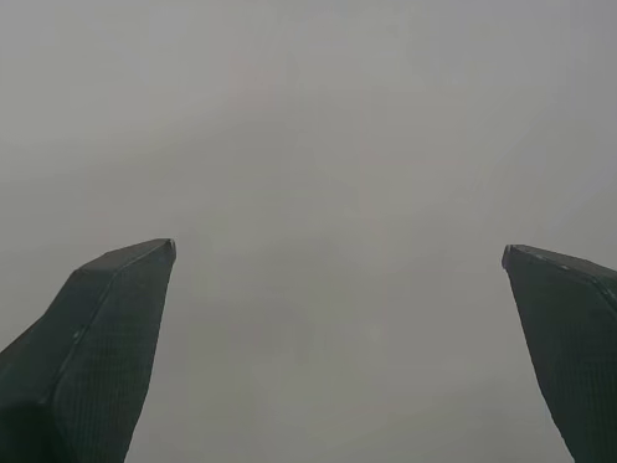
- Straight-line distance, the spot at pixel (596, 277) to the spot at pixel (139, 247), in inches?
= 3.1
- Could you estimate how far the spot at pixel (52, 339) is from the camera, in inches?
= 2.4
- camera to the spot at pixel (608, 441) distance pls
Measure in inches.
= 2.7
